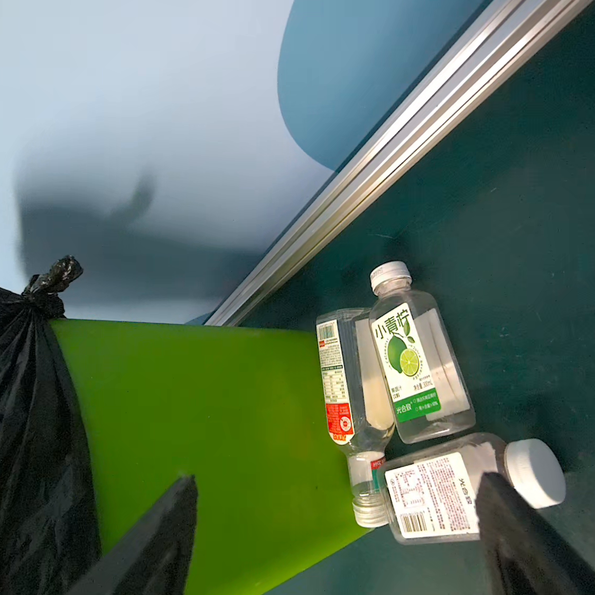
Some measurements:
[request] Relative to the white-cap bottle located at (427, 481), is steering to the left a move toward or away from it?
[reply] Away from.
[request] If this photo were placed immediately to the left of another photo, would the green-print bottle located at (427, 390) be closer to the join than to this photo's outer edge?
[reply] Yes.
